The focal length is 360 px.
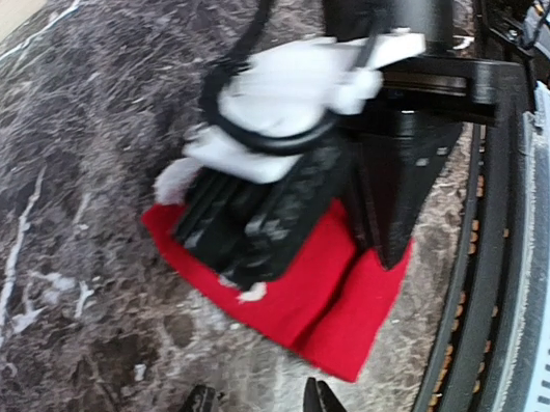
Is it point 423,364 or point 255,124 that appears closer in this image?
point 255,124

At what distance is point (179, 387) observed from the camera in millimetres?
148

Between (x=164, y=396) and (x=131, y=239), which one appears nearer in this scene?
(x=164, y=396)

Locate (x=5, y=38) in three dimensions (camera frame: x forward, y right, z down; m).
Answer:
(0.205, -0.212, -0.135)

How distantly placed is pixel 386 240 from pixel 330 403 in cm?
9.2

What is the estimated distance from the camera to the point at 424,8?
0.337ft

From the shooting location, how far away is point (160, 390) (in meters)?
0.14

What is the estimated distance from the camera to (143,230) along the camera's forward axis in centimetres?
17.3

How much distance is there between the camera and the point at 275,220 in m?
0.09

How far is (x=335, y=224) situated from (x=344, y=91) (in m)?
0.11

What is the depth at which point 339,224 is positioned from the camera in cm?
18.0

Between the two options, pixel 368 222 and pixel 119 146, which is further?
pixel 119 146

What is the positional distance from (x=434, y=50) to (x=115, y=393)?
0.645ft

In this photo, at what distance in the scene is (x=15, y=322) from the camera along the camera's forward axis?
5.56 inches

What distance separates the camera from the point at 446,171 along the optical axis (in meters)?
0.22

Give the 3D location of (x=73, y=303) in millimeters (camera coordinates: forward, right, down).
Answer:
(152, -99, 48)

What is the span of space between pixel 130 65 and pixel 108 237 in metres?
0.12

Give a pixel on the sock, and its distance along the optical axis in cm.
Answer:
(339, 291), 16.9 cm
